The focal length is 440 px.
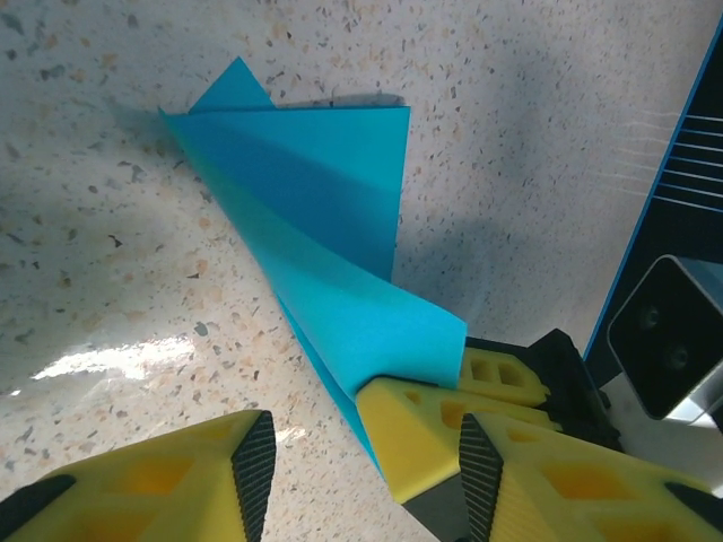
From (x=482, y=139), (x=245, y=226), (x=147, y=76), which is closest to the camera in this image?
(x=147, y=76)

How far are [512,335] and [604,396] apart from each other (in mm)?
151

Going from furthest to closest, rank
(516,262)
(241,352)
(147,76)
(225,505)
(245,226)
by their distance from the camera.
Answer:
1. (516,262)
2. (241,352)
3. (245,226)
4. (147,76)
5. (225,505)

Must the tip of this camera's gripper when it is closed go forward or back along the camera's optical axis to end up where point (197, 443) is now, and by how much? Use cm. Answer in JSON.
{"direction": "back", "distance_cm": 2.0}

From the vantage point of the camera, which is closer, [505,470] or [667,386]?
[505,470]

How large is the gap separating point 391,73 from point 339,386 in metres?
0.108

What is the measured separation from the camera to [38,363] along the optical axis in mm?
91

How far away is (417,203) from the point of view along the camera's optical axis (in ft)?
0.572

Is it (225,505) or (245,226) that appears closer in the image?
(225,505)

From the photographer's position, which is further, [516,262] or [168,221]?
[516,262]

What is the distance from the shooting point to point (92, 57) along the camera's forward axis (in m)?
0.080

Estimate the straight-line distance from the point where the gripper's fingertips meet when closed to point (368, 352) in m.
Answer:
0.044

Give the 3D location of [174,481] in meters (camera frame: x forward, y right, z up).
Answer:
(0.070, -0.030, -0.034)

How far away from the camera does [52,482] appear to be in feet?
0.202

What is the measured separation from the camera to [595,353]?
0.617 m

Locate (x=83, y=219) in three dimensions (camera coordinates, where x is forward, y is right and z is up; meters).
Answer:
(0.088, -0.056, 0.010)

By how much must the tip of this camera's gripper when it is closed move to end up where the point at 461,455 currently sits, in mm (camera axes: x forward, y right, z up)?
(-1, 20, -5)

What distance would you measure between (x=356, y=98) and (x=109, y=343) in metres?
0.094

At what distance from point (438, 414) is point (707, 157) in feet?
2.098

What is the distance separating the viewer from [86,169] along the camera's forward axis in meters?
0.086

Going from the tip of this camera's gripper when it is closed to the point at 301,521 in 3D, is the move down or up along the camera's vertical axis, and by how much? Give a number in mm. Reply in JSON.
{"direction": "down", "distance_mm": 76}

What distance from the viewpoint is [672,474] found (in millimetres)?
64

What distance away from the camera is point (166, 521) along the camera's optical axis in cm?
5.3

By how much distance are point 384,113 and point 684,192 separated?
61.9 centimetres

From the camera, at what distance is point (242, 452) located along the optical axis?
0.073m

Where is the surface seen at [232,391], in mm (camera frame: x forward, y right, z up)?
(135, -40, -37)

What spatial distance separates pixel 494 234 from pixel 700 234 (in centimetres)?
50.7
